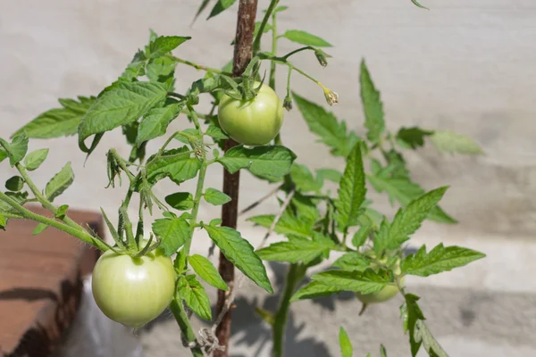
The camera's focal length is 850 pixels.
What's the camera depth reading for the green foliage located at (438, 260)? Answer in mm.
=> 739mm.
For the serrated leaf located at (351, 191) and the green leaf located at (120, 108), whose distance to the camera is larger?
=> The serrated leaf.
Work out whether the green tomato located at (133, 286) or point (168, 66) is the more distant one.
=> Point (168, 66).
